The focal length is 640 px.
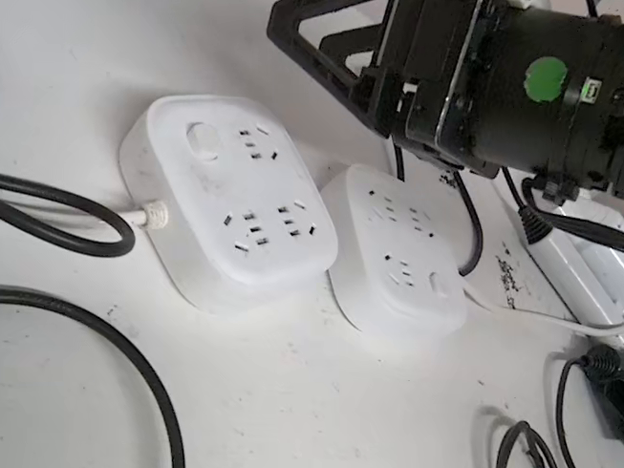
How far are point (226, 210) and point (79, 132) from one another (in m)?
0.075

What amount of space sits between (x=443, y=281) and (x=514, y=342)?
0.133 metres

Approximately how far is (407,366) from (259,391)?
124 millimetres

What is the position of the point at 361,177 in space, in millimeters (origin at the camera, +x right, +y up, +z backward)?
(29, 29, -394)

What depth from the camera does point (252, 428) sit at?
28.4 cm

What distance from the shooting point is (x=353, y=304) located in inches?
14.18

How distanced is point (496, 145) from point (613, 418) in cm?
40.7

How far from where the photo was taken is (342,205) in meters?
0.377

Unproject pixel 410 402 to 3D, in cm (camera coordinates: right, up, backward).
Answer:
(5.8, -9.5, -37.3)

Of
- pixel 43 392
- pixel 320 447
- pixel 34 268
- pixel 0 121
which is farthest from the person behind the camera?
pixel 320 447

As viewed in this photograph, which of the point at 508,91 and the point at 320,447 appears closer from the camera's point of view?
the point at 508,91

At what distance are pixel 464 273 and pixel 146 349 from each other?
28.8 centimetres

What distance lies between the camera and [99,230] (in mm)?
281

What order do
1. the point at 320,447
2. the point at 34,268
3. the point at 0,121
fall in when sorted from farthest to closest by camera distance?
1. the point at 320,447
2. the point at 0,121
3. the point at 34,268

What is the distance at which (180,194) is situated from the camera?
283 mm

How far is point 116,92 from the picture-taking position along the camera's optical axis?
0.330m

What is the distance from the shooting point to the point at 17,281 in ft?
0.798

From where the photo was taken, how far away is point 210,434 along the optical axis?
0.874 ft

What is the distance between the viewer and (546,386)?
1.657 feet

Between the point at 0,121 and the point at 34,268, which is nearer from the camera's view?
the point at 34,268

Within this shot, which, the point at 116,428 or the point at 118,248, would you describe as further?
the point at 118,248

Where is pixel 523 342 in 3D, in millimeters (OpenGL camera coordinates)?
(168, -83, -510)

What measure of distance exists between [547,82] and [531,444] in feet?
0.892
